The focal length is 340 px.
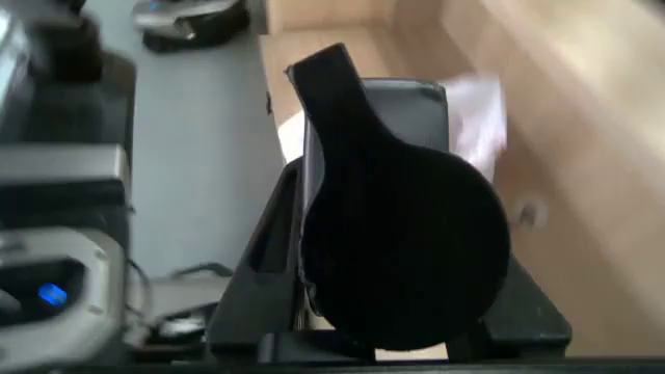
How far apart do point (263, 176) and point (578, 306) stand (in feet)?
3.938

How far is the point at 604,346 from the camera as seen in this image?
48.1 cm

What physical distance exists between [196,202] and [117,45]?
1.134 metres

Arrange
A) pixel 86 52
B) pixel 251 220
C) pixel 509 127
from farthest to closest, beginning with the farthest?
pixel 251 220 > pixel 509 127 > pixel 86 52

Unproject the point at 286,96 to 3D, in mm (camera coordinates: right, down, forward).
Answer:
(-97, -190, 724)

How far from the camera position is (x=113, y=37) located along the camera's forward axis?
188.0cm

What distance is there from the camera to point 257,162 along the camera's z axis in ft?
5.002

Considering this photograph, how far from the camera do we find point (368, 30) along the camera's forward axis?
0.875 meters

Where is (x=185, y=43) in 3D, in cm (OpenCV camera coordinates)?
(-77.9, -75.9, 180.8)

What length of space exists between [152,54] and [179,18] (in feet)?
0.962

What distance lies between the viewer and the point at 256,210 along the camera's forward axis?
1378mm

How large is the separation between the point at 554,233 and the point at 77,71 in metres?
0.772

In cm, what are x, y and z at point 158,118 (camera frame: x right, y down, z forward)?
(-81.1, -31.2, 159.0)

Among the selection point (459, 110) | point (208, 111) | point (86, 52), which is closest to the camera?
point (86, 52)

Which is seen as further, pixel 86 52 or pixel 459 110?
pixel 459 110

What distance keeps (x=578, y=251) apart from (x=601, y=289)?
6.4cm

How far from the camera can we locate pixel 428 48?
35.09 inches

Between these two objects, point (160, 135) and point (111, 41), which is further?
point (111, 41)

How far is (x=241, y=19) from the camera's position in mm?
1770

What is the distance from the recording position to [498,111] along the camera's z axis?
518 millimetres

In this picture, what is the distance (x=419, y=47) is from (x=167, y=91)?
1.329 meters

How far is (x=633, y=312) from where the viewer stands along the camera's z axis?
494mm

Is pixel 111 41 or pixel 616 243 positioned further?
pixel 111 41
